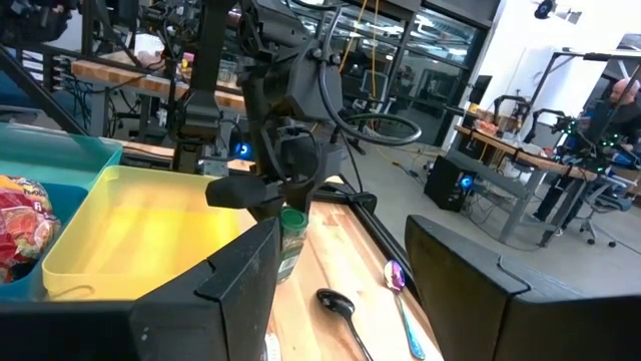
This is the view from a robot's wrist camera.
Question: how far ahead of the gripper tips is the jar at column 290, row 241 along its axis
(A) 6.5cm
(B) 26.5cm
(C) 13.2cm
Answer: (B) 26.5cm

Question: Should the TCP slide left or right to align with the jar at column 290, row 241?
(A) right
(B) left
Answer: (B) left

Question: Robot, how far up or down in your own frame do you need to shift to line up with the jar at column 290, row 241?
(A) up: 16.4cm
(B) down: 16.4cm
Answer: (B) down: 16.4cm

